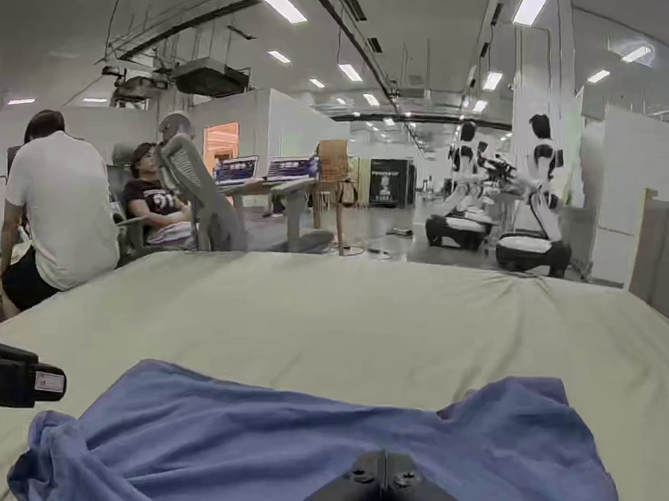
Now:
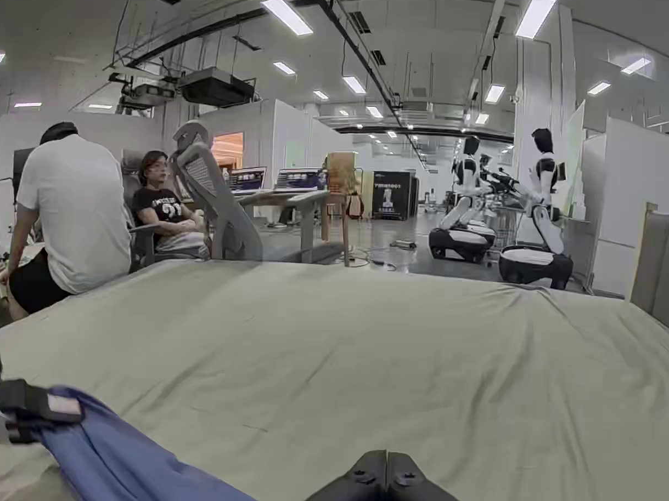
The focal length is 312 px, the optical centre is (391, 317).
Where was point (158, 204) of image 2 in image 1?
[149, 195]
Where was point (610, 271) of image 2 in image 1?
[608, 259]
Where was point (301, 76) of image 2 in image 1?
[296, 64]
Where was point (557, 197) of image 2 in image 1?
[555, 183]
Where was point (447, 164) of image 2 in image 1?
[444, 151]
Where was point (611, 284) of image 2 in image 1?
[610, 272]
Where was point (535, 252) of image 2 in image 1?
[533, 240]
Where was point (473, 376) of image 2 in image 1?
[458, 370]
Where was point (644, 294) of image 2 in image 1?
[643, 283]
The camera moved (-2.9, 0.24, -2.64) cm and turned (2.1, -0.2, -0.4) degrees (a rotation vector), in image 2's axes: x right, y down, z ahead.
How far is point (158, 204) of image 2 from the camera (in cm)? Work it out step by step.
Same point in image 1: (149, 195)
Lens distortion: too large to triangulate
Depth ~ 143.0 cm
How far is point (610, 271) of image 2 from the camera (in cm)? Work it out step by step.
Same point in image 1: (608, 259)
Lens distortion: too large to triangulate
Depth ~ 255.6 cm
